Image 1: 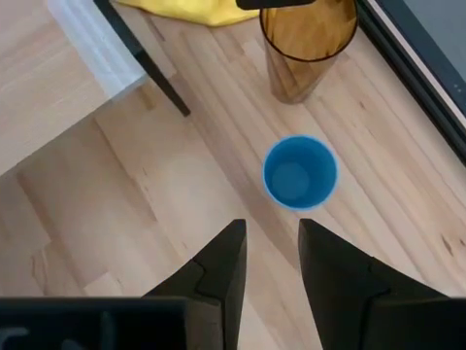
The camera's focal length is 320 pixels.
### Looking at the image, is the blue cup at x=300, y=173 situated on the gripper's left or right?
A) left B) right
B

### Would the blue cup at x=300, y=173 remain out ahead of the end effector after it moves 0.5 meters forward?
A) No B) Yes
A

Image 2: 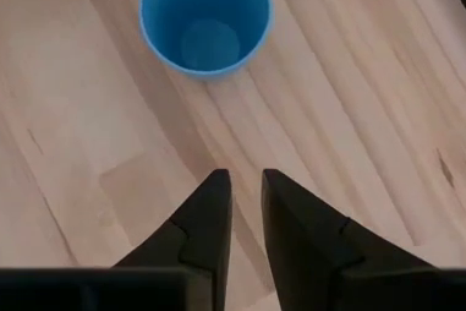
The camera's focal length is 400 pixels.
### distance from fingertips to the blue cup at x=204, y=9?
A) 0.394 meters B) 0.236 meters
B

